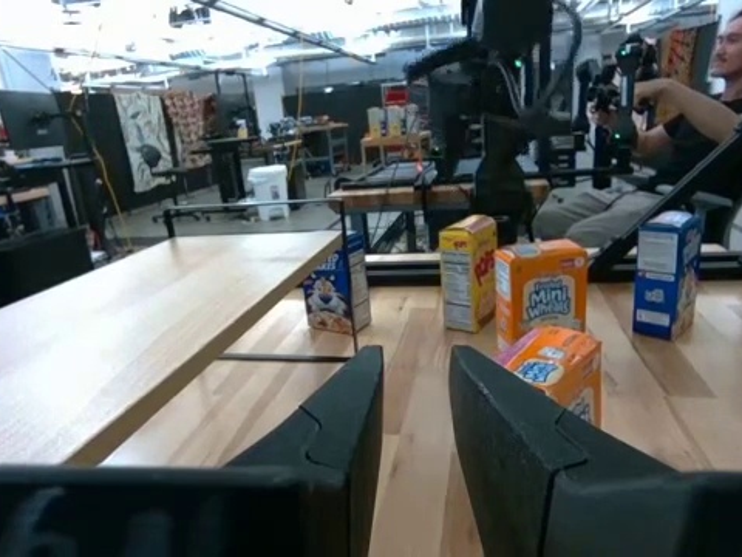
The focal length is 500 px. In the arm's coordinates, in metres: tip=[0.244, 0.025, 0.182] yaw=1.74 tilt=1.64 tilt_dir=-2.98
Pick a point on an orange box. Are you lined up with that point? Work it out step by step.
Orange box: pixel (543, 269)
Going straight down, the gripper lands: below the image
Error right in the image ≈ 0.133 m
Error up in the image ≈ 0.339 m
Image right, in the arm's axes = (cos(yaw), sin(yaw)) = (cos(1.74), sin(1.74)) = (-0.168, 0.986)
Image up, in the arm's axes = (-sin(yaw), cos(yaw)) = (-0.986, -0.168)
Move = error right × image right + error up × image up = 0.133 × (-0.168, 0.986) + 0.339 × (-0.986, -0.168) = (-0.357, 0.074) m
New position = tip + move = (0.244, 0.025) + (-0.357, 0.074) = (-0.113, 0.099) m
Distance to move = √((-0.357)² + 0.074²) = 0.365 m
Lined up (within 0.02 m)? 0.365 ≥ 0.02, so no
